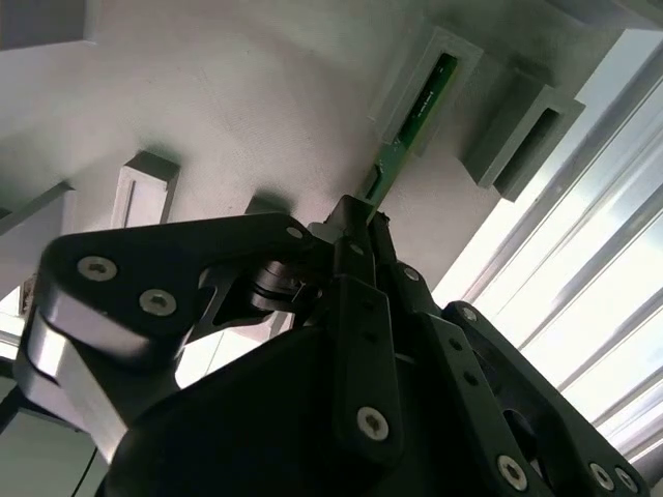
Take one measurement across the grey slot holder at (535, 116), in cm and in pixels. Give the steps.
Physical span ≈ 2.2 cm
Edges: (492, 120), (548, 156)
Span in pixels = √((548 - 492)² + (156 - 120)²) = 67 px
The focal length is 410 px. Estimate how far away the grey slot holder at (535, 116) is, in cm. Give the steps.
Depth = focal length × physical span / span in pixels = 410 × 2.2 / 67 = 13.5 cm
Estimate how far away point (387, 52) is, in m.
0.136
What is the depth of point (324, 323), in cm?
8.8
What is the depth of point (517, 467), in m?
0.066
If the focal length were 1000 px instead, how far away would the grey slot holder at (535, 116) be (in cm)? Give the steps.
Depth = focal length × physical span / span in pixels = 1000 × 2.2 / 67 = 32.8 cm
